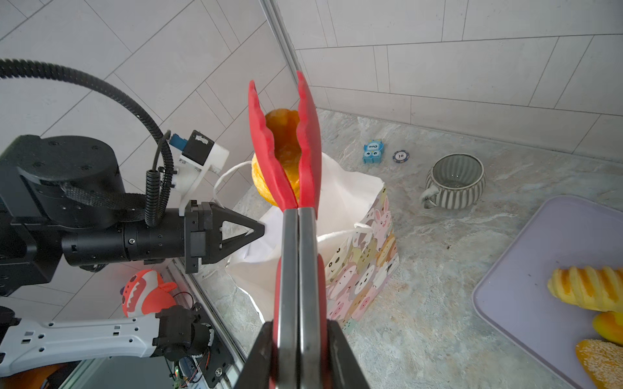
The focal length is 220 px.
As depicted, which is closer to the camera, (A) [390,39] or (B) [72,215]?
(B) [72,215]

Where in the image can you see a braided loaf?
[586,288]

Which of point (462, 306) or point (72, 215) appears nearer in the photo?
point (72, 215)

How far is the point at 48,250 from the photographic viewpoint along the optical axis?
0.209m

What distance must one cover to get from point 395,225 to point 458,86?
0.328m

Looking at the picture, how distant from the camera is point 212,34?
23.20 inches

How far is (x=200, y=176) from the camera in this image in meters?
0.263

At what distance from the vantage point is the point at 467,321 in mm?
371

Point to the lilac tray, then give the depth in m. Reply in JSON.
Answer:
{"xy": [539, 242], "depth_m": 0.381}

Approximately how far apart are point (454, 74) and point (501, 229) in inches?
12.74

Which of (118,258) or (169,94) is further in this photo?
(169,94)

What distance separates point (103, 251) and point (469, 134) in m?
0.749

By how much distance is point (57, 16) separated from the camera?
16.53 inches

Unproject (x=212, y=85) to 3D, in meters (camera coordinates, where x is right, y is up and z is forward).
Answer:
(-0.256, 0.340, 0.637)

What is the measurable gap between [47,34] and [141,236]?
498 mm

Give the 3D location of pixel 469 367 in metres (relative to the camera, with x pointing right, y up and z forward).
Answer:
(0.269, -0.232, 0.344)

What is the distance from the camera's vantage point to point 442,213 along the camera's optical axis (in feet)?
1.549

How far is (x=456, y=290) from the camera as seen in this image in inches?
15.65

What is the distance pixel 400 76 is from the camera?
56.3 cm

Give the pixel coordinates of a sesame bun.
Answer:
[604, 361]
